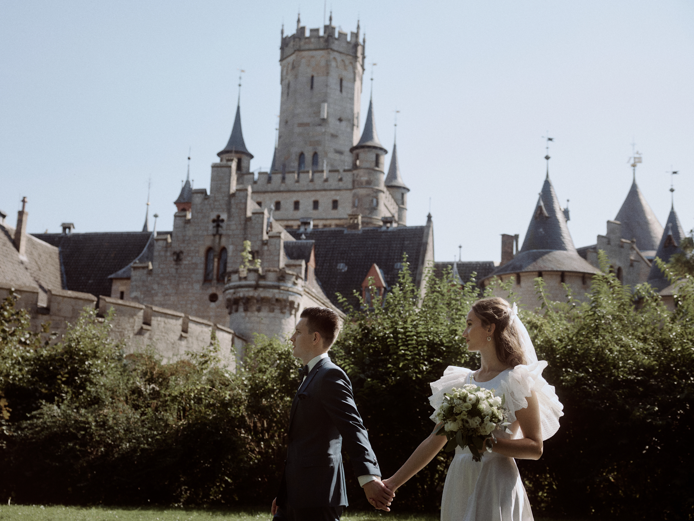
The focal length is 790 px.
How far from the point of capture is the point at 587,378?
12214 mm

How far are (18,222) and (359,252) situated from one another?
51.7 ft

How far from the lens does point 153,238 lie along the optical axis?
1409 inches

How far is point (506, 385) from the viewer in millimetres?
4085

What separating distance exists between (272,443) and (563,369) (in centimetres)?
482

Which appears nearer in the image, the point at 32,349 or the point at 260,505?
the point at 260,505

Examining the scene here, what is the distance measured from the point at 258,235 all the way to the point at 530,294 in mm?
11595

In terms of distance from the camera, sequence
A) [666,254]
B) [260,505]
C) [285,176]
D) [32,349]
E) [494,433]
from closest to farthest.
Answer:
[494,433]
[260,505]
[32,349]
[666,254]
[285,176]

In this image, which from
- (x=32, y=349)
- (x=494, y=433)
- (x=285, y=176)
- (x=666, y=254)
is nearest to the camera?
(x=494, y=433)

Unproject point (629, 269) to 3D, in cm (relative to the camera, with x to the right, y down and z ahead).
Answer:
(1552, 49, 4349)

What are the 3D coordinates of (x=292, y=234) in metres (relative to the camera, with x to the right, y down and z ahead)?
(-2.93, -1.39, 42.38)

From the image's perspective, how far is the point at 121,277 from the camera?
33.7m

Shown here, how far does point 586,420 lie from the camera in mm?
12143

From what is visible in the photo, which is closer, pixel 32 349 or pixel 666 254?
pixel 32 349

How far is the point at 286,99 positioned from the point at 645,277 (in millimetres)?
33400

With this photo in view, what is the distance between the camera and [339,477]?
14.5 ft

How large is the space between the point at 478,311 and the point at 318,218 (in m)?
55.3

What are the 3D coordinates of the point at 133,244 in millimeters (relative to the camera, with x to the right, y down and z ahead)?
(-10247, -777, 37416)

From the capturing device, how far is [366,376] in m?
12.8

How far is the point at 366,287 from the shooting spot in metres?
33.1

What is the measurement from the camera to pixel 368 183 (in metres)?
58.4

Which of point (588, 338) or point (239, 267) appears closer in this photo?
point (588, 338)

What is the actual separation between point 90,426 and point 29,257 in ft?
68.1
